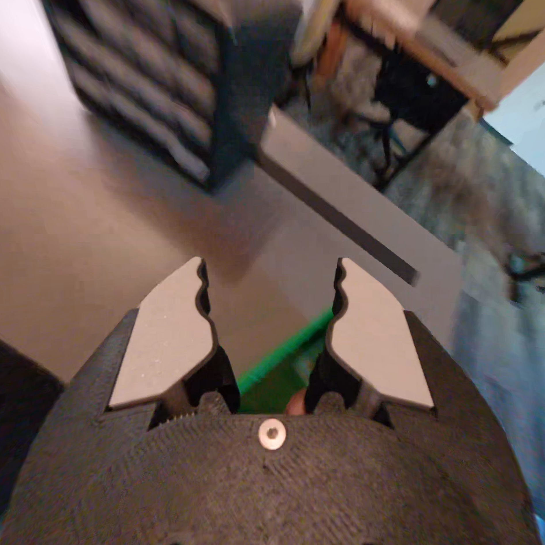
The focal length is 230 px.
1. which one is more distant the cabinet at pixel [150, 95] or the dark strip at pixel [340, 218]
The more distant is the dark strip.
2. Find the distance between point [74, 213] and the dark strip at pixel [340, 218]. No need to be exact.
About 43 cm apart.
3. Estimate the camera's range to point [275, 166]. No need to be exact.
It's 47 cm away.
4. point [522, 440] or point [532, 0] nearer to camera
Point [522, 440].
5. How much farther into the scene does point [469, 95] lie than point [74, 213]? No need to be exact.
Around 80 cm, I think.
